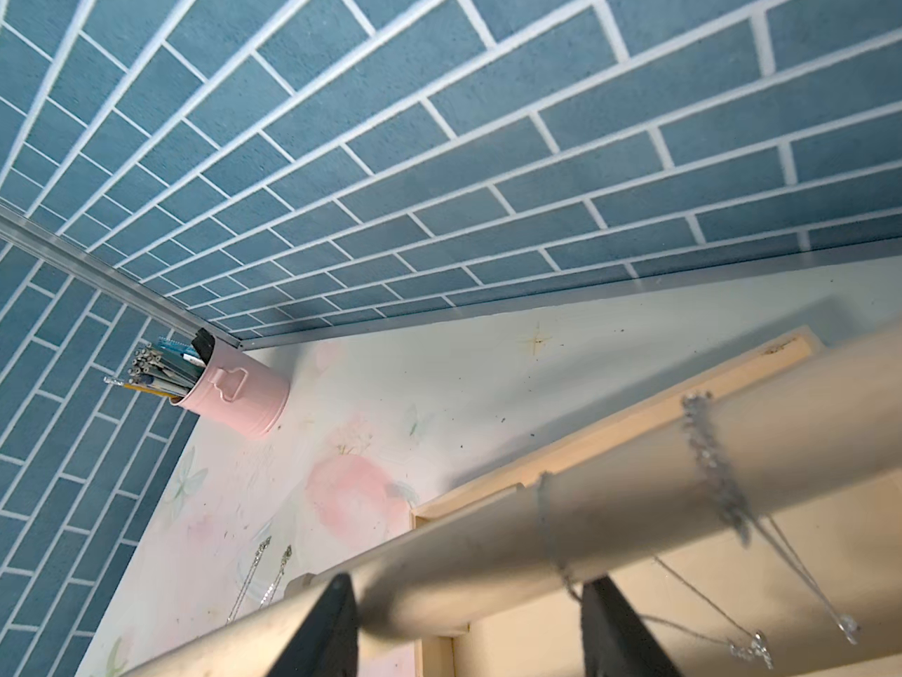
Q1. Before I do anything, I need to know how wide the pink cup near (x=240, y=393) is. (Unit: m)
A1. 0.112 m

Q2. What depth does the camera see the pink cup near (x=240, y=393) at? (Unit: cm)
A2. 61.5 cm

